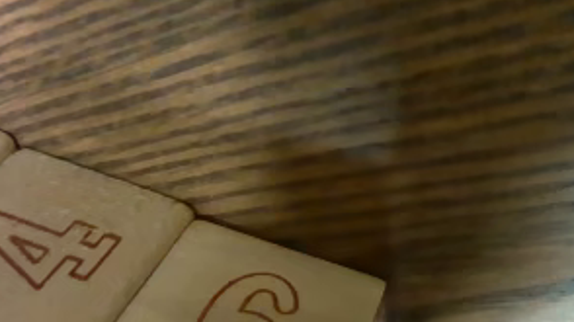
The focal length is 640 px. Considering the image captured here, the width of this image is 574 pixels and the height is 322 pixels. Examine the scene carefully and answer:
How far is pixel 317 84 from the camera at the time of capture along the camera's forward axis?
0.249ft

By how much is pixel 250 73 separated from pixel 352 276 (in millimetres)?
32

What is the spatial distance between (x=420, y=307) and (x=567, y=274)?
0.93 inches

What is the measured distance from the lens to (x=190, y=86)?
84 mm

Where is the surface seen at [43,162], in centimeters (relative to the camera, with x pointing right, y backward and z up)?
(-3.6, -10.2, 0.0)

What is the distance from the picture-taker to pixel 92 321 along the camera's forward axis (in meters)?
0.083

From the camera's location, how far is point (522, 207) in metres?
0.074

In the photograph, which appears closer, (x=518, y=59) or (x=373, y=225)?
(x=518, y=59)

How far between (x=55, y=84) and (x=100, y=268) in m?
0.026

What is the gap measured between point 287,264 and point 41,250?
33mm

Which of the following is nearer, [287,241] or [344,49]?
[344,49]

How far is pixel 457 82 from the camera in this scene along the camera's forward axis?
68 mm

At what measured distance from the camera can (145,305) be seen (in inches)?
3.39

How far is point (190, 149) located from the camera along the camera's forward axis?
9.1 cm

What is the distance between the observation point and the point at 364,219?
0.086 metres

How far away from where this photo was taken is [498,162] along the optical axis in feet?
0.235

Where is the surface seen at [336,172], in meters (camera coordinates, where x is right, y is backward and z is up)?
(0.007, -0.083, -0.002)

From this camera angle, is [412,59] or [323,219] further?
[323,219]

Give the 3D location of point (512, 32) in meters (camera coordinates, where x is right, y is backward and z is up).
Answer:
(0.023, -0.062, 0.013)

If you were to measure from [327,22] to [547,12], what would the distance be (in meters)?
0.024
